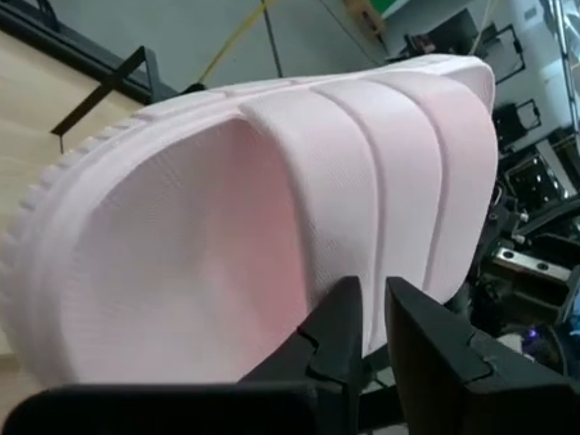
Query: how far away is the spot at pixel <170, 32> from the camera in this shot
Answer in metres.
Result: That's 2.356 m.
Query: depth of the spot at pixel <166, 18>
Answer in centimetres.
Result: It's roughly 238.4 cm from the lens.
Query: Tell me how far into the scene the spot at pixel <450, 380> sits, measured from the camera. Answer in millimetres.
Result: The depth is 58 mm.
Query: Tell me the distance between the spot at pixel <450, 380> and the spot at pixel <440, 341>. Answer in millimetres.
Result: My estimate is 9 mm.
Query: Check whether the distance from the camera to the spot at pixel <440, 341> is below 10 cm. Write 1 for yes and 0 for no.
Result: 1
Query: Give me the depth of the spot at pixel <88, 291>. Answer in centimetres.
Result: Roughly 9.2 cm.
